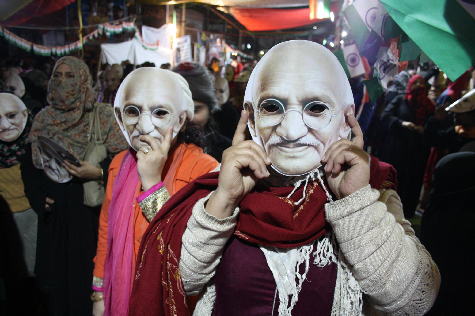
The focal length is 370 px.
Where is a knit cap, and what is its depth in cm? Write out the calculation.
Pixel: (198, 83)
Edge pixels: (183, 62), (218, 109)
Apparent size = sqrt((218 - 183)**2 + (109 - 62)**2) = 59 px
Real size ~ 22.8 cm
Depth = focal length * real size / apparent size = 370 * 22.8 / 59 = 143.0 cm
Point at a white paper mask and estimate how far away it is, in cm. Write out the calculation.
Pixel: (298, 104)
Edge pixels: (292, 175), (302, 40)
Apparent size = sqrt((302 - 292)**2 + (175 - 40)**2) = 135 px
Real size ~ 25.5 cm
Depth = focal length * real size / apparent size = 370 * 25.5 / 135 = 69.9 cm
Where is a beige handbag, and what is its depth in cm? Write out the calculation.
Pixel: (95, 158)
Edge pixels: (93, 205), (97, 103)
Apparent size = sqrt((97 - 93)**2 + (205 - 103)**2) = 102 px
Real size ~ 38.9 cm
Depth = focal length * real size / apparent size = 370 * 38.9 / 102 = 141.1 cm
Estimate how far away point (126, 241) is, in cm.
95.8
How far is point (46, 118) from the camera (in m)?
1.41
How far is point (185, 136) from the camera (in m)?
1.09
